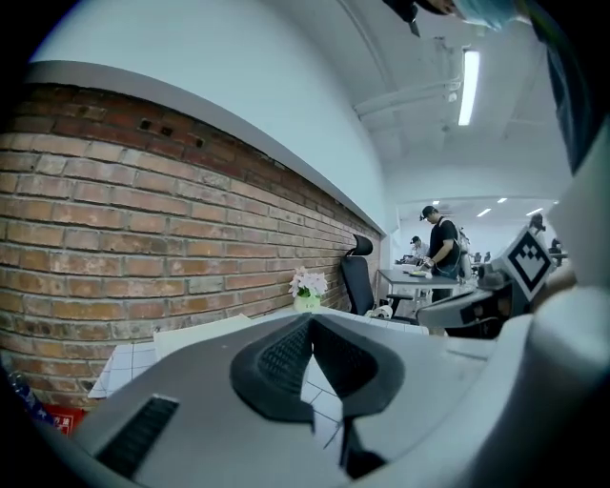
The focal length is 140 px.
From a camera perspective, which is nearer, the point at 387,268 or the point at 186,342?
the point at 186,342

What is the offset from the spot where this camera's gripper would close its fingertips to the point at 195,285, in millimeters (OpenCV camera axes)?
(-351, 77, 265)

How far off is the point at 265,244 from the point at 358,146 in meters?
1.466

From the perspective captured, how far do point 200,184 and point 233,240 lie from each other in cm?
22.3

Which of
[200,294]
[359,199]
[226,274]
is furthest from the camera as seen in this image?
[359,199]

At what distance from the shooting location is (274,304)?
62.3 cm

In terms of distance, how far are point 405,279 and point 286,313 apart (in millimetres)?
1467

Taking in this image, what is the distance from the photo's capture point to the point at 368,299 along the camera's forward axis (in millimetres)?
1149

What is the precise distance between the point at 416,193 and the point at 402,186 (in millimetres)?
320

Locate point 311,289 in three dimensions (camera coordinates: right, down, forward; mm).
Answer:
(20, 191, 584)

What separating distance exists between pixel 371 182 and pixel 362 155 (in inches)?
14.37

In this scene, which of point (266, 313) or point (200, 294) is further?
point (266, 313)

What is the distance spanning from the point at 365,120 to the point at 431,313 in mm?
2417

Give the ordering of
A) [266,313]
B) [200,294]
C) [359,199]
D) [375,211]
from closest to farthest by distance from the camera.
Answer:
[200,294] → [266,313] → [359,199] → [375,211]

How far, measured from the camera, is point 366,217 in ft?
4.864

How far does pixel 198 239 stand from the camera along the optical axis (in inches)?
15.34

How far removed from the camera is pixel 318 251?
3.012ft

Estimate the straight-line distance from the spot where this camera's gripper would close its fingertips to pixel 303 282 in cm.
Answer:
47.3

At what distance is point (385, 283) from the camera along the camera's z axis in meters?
2.495

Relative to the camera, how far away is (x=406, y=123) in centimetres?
157.7

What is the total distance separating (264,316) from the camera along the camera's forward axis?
556mm

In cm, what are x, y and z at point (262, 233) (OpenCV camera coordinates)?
(-18.2, -4.0, 58.5)

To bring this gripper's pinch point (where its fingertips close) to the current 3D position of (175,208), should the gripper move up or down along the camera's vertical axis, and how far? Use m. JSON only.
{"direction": "up", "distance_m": 0.157}

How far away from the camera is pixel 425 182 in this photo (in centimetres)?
219.2

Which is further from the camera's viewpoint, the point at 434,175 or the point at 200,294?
the point at 434,175

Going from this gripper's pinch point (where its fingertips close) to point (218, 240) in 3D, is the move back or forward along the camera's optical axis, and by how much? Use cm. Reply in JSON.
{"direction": "forward", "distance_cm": 33.2}

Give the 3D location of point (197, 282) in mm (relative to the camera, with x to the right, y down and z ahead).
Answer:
(-339, 122, 380)
